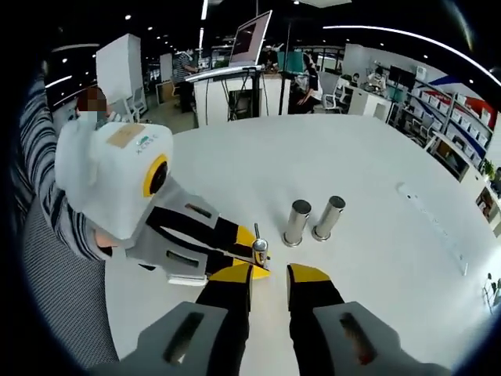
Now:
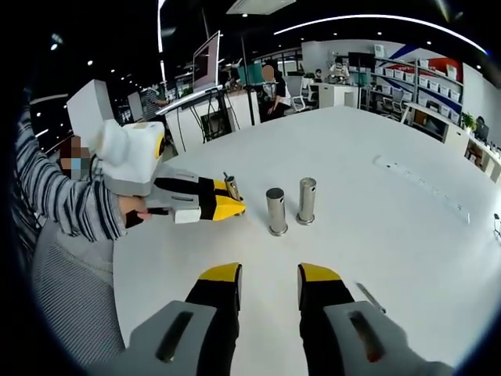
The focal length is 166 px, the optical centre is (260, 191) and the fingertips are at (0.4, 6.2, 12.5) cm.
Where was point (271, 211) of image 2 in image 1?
[293, 224]
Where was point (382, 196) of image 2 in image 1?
[396, 228]
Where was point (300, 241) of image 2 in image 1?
[312, 256]
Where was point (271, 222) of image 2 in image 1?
[287, 230]
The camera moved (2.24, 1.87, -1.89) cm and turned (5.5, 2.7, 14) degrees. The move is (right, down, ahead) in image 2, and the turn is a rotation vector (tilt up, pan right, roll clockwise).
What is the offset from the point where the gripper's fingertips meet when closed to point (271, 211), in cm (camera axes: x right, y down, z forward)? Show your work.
In image 1: (293, 224)
Lens distortion: small
Corrected for the turn = (293, 224) rotated by (-5.5, -2.7, -14) degrees = (295, 232)
Shift in x = 295 - 271 = 24 px
Pixels from centre = 295 - 260 = 35 px
Depth = (focal length × move right - pixels from centre × move ahead) / shift = (166 × 2.24 - 35 × (-1.89)) / 24 = (371.84 - (-66.15)) / 24 = 437.99 / 24 = 18.2 cm
Right of the camera = (x - centre x) × depth / focal length = (271 - 260) × 18.2 / 166 = 1.2 cm
Down from the camera = (y - centre y) × depth / focal length = (211 - 191) × 18.2 / 166 = 2.2 cm
Offset = (right, down, depth) - fingertips = (1.2, 2.2, 18.2) - (0.4, 6.2, 12.5) = (0.8, -4.0, 5.7) cm
Would the fingertips close on that exact spot? no
